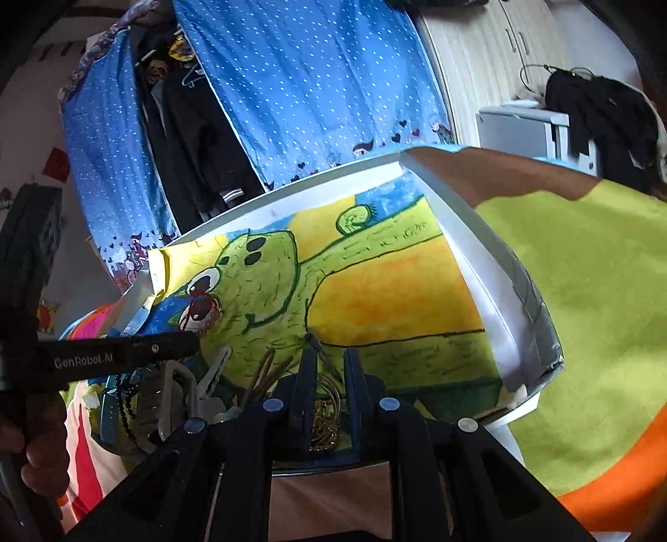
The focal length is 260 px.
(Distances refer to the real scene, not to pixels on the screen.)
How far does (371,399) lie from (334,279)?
121mm

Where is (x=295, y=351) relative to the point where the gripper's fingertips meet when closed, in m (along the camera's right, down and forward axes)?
(-0.023, 0.003, 0.033)

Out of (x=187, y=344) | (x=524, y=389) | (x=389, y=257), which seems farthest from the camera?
(x=389, y=257)

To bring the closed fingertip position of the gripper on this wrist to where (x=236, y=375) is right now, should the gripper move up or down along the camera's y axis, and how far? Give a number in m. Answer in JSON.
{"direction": "down", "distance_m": 0.023}

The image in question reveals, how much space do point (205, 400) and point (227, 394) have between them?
1.8 centimetres

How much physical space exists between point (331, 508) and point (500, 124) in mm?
842

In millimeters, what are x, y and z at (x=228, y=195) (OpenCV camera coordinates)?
(-407, -382, 926)

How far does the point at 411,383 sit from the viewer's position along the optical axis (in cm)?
12.3

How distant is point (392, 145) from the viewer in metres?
0.63

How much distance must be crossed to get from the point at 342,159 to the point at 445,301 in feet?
2.32

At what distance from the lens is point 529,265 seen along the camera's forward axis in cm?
12.9

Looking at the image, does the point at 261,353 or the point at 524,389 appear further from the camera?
the point at 261,353

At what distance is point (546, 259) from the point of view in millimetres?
125

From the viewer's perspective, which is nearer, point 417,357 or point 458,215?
point 417,357

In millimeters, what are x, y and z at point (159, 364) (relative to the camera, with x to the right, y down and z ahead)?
(-105, 46, 128)

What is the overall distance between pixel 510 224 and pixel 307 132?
71.7 centimetres

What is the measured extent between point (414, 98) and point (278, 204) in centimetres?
60.7

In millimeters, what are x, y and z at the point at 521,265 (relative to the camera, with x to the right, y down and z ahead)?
(103, -13, 109)

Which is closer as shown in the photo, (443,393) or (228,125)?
(443,393)

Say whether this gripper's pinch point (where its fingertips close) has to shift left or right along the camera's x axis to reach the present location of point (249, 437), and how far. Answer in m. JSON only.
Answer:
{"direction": "left", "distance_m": 0.023}

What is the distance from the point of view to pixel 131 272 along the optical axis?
1.03 meters

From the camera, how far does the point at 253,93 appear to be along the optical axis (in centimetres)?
60.1

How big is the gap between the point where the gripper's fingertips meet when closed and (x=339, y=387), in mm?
20

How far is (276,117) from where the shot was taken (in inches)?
25.77

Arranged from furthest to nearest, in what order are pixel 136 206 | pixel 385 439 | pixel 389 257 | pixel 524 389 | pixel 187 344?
1. pixel 136 206
2. pixel 389 257
3. pixel 187 344
4. pixel 524 389
5. pixel 385 439

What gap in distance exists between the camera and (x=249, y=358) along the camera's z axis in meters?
0.17

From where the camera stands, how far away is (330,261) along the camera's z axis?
0.21 m
